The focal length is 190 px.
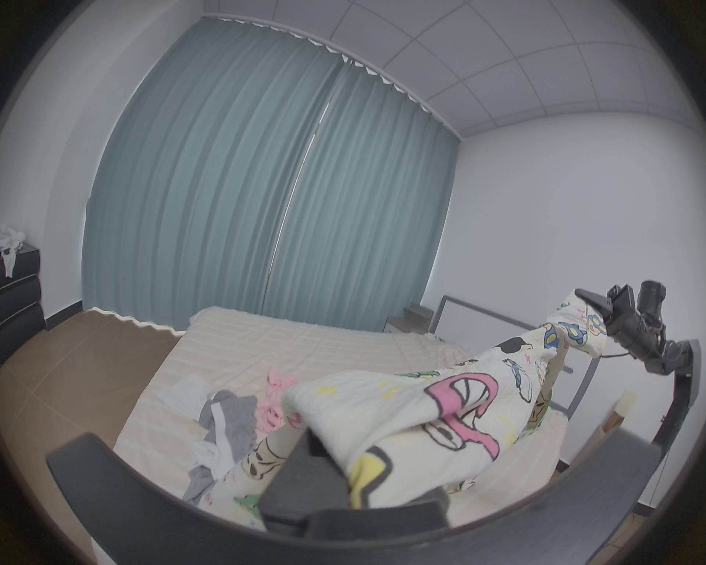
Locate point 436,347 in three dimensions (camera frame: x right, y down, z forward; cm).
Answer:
(65.5, 50.4, 135.8)

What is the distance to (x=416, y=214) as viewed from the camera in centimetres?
188.6

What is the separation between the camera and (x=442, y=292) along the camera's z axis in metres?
1.918

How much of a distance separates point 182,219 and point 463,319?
246.1 cm

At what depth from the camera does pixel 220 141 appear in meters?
1.012

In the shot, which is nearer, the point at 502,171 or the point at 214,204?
the point at 214,204

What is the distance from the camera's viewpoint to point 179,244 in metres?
1.067

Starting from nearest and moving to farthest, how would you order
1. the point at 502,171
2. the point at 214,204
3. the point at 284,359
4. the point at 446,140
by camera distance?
the point at 284,359 → the point at 214,204 → the point at 502,171 → the point at 446,140

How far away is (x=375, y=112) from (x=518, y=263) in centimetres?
189.9

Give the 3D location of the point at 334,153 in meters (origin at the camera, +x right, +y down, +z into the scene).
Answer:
(-0.152, -1.073, 1.398)

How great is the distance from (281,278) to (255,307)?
31.2 cm

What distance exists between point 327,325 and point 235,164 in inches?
60.33

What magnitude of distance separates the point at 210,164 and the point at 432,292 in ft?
7.786

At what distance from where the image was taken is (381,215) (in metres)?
1.728

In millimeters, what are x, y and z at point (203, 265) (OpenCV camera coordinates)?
(-1100, -124, 1181)

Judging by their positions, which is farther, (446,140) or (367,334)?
(446,140)

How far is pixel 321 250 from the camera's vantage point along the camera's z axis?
154.6 centimetres

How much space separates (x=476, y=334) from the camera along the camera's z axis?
145.5 centimetres

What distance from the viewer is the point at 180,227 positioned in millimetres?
1046

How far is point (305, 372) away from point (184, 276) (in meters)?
1.207

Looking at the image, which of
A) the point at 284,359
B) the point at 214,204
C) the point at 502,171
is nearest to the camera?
the point at 284,359

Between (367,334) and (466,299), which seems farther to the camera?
(466,299)

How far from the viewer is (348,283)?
5.643ft
